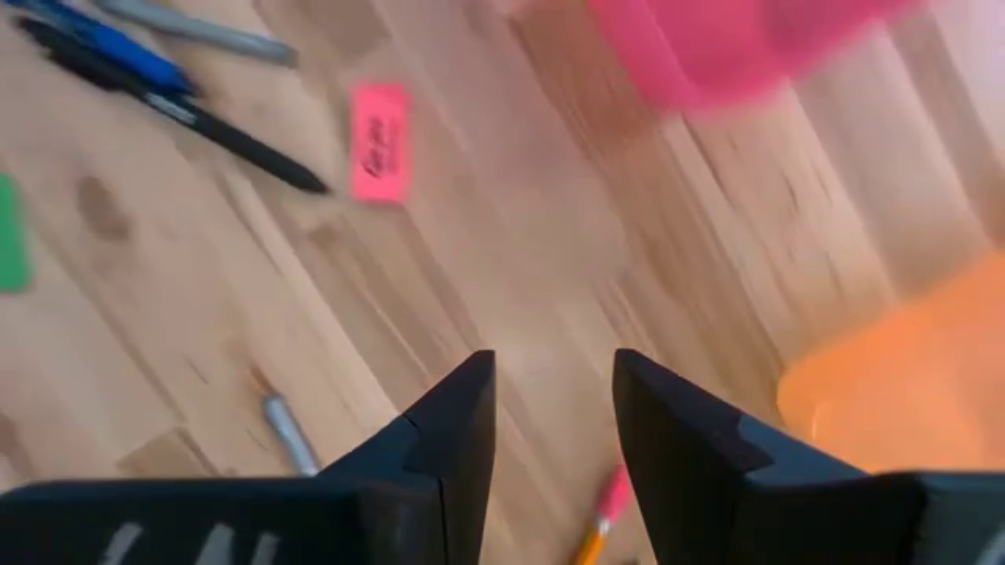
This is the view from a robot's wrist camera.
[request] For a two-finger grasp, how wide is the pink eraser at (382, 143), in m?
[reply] 0.024 m
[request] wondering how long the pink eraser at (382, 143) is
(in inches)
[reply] 1.9 in
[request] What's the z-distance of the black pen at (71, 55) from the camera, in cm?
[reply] 21.3 cm
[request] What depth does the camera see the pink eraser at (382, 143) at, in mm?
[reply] 219 mm
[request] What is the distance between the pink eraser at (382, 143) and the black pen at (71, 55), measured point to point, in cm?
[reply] 13.5 cm
